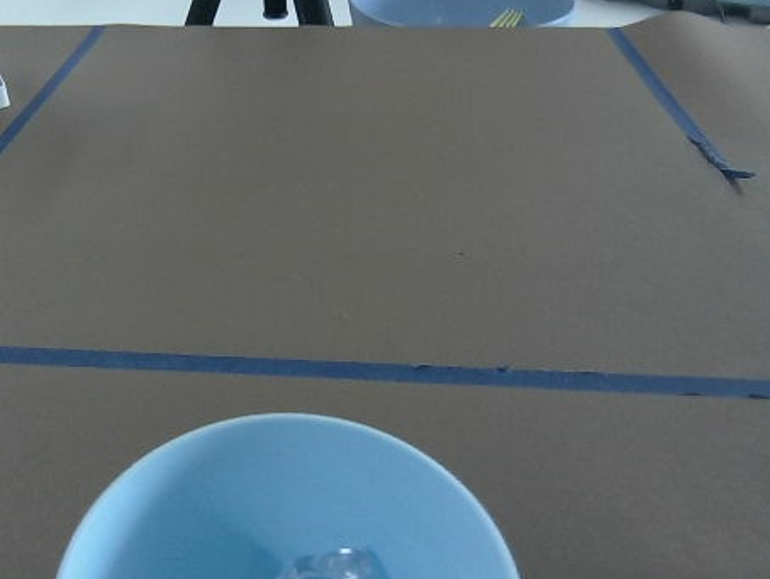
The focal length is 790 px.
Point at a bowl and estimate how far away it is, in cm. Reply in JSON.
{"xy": [175, 550], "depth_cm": 16.6}
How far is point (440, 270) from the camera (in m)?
0.35
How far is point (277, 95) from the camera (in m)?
0.52
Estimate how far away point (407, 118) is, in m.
0.48
